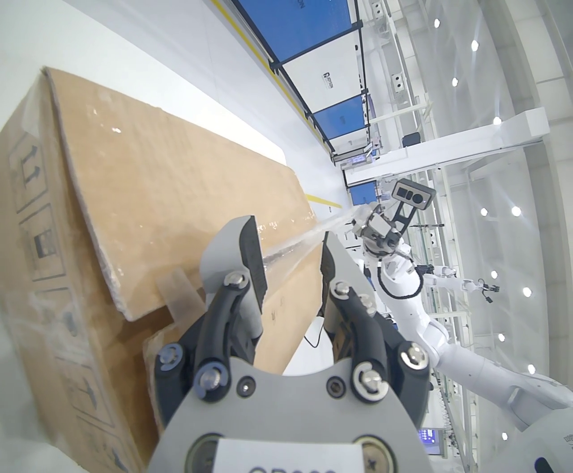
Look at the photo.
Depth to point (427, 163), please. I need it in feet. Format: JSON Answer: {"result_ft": 19.2}
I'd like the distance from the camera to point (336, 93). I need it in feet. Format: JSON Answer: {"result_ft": 11.0}
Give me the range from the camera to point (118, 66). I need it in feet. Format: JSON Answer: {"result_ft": 0.9}
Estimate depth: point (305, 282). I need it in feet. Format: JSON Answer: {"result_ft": 1.0}
